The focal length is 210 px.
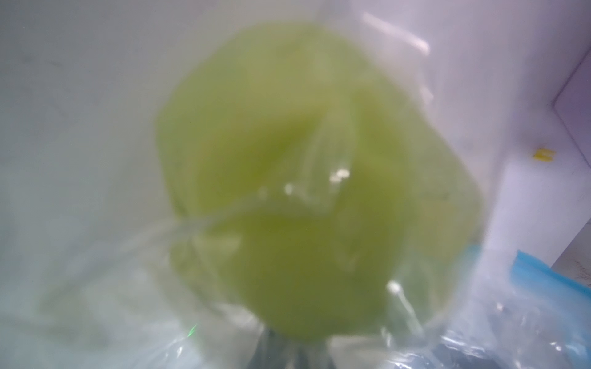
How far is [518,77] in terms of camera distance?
12.4 cm

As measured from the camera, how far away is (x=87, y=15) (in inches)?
1.99

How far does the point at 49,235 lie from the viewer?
0.068 metres

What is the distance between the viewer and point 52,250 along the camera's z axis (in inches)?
2.75

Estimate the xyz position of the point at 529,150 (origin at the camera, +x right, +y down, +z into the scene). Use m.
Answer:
(0.197, -0.025, 0.172)

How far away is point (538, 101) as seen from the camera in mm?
144

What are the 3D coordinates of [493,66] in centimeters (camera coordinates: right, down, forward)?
(10.8, -5.8, 11.1)

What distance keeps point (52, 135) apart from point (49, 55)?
0.019 m

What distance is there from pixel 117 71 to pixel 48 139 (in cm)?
2.6

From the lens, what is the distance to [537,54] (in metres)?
0.122

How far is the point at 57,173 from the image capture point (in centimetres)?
6.1

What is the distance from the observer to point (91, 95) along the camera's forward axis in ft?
0.186

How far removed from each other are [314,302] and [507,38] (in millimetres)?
160

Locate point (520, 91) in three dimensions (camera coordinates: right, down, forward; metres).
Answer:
(0.144, -0.054, 0.131)

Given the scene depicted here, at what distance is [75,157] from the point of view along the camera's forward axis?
0.061 metres
